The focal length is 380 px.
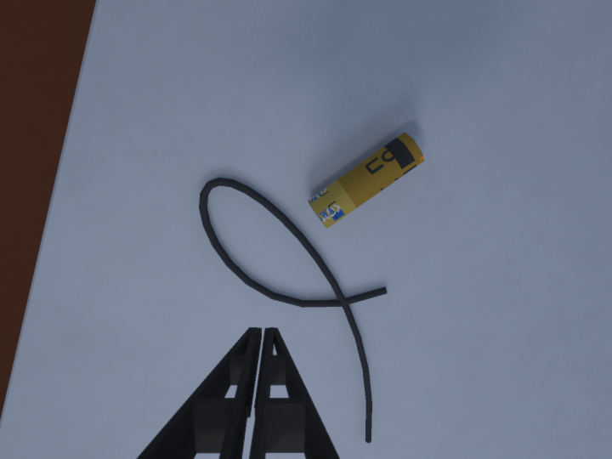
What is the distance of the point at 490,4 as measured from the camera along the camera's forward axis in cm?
21.3

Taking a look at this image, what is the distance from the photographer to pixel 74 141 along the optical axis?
0.686 feet

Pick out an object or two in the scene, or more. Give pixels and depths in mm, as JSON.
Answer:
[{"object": "battery", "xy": [366, 179], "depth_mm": 218}]

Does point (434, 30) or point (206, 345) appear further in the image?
point (206, 345)

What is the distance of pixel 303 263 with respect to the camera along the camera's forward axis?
10.00 inches

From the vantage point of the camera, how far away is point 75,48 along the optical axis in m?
0.877

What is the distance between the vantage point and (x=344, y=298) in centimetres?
26.4

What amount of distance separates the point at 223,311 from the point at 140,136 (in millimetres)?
123

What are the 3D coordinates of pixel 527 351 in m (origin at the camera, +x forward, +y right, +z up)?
(0.310, 0.181, -0.100)

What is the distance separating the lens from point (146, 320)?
253mm

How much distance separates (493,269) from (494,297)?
24mm

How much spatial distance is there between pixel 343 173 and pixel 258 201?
0.055 m

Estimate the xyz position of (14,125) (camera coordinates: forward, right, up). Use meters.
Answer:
(0.916, -0.703, 0.251)

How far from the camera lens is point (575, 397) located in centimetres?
33.7

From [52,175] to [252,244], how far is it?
0.959 m

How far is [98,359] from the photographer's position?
0.850 feet

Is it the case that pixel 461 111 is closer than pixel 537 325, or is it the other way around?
pixel 461 111

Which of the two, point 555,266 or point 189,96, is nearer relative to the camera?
point 189,96
